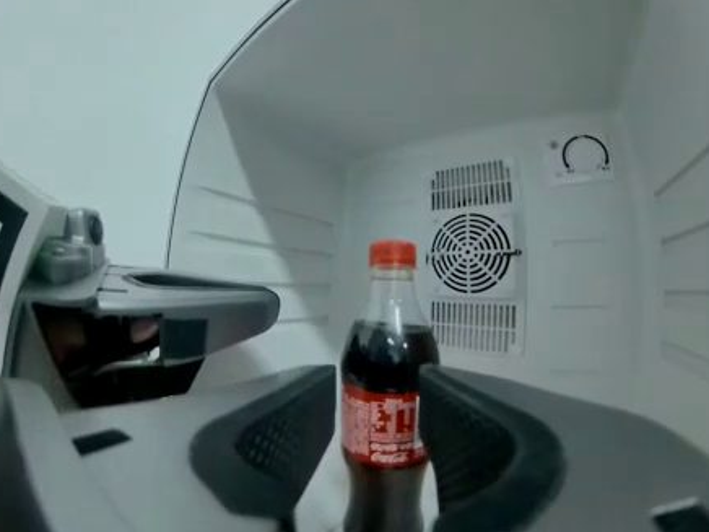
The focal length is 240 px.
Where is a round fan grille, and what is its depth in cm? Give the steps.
Position in the image: (470, 254)
Endpoints: (442, 281), (498, 225)
Size in pixels = √((498 - 442)² + (281 - 225)²) = 79 px
Physical size ≈ 8.2 cm
Distance = focal length × physical size / size in pixels = 240 × 8.2 / 79 = 24.9 cm
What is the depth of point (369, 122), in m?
0.257
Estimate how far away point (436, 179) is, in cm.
27.3
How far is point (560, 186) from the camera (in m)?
0.198
